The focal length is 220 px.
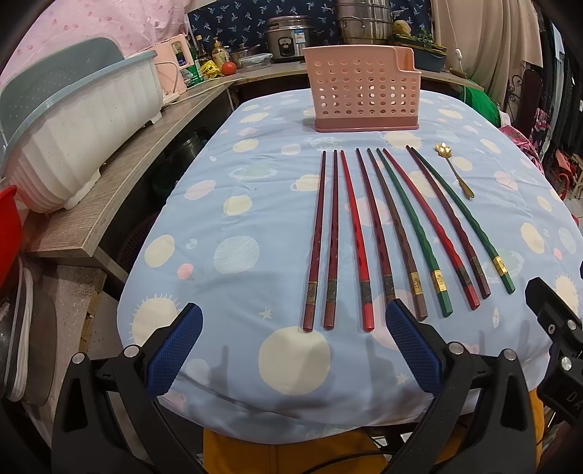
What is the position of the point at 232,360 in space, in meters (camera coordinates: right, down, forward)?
(-0.046, 0.095, 0.149)

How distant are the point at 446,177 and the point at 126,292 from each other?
0.418 metres

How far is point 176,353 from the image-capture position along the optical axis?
0.081 metres

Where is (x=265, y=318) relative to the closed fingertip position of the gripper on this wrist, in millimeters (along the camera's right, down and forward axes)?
(-21, 30, 37)

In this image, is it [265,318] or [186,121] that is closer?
[265,318]

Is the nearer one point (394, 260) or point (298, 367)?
point (298, 367)

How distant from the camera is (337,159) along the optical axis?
0.285 m

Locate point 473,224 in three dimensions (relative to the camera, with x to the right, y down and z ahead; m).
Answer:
(0.192, -0.013, 0.179)

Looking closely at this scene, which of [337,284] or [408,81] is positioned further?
[408,81]

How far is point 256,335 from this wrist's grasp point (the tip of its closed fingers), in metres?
0.057

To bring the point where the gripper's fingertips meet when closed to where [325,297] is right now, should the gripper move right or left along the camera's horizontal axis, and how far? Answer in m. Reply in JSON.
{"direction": "right", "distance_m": 0.026}

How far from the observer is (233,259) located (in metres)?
0.209

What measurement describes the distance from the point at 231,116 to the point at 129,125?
263 millimetres

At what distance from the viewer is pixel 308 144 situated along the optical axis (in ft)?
1.041

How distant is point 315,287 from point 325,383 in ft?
0.253

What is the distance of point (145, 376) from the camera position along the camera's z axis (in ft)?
0.186

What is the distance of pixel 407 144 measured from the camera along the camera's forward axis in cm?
28.7

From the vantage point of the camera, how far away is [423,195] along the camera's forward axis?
0.219 m

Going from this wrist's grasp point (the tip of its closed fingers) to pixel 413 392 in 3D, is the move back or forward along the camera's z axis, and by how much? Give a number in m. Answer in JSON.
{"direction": "back", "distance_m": 0.021}

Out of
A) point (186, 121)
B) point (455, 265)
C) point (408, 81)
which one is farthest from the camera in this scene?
point (186, 121)

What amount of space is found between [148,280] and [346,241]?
0.701ft

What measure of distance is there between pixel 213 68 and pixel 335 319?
1.205m

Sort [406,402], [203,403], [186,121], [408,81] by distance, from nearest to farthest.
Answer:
[406,402] → [203,403] → [408,81] → [186,121]

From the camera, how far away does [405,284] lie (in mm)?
162

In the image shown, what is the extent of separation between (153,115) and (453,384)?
1.987 ft

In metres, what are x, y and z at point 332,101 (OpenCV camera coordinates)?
(0.062, -0.209, 0.301)

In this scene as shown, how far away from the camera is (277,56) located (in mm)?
820
